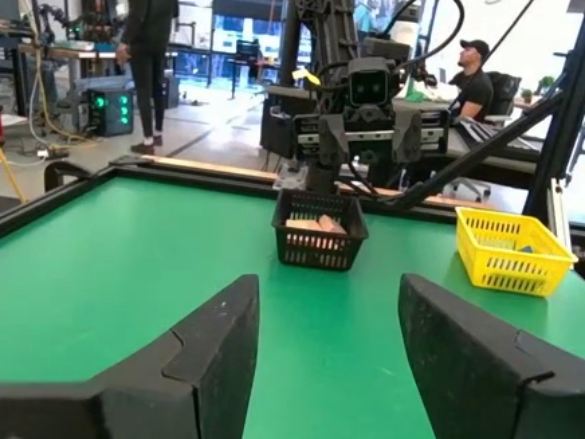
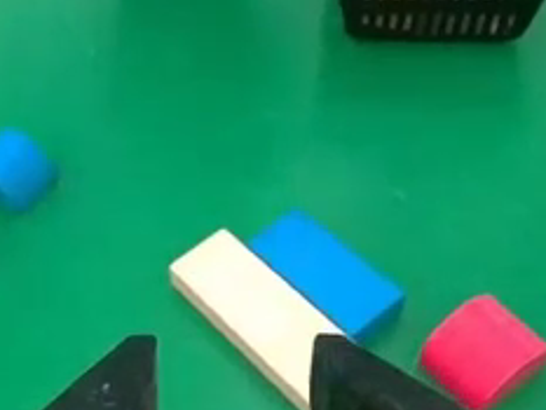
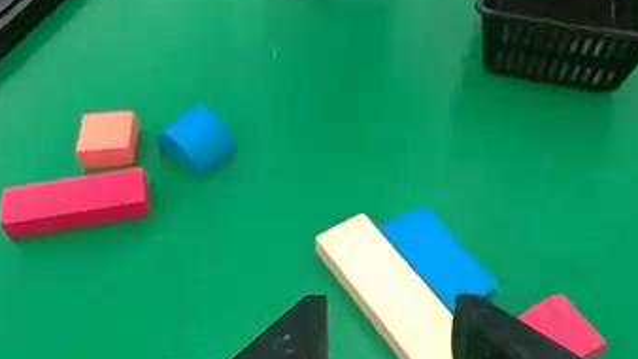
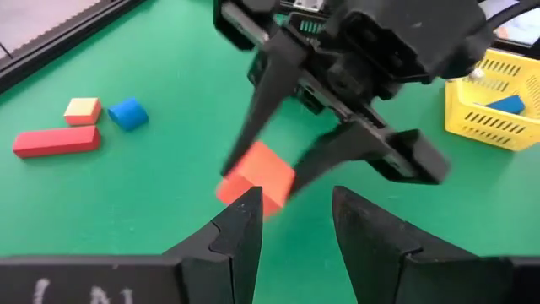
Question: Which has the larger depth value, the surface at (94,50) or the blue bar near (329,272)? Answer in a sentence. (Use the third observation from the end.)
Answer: The farther one is the surface at (94,50).

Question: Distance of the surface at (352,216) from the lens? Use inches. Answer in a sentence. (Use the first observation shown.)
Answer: That's 22.8 inches.

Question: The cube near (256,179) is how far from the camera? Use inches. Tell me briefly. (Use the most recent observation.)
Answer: Somewhere near 5.7 inches.

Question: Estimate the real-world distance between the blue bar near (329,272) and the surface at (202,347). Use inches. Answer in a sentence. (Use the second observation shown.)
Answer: I'd say 2.3 inches.

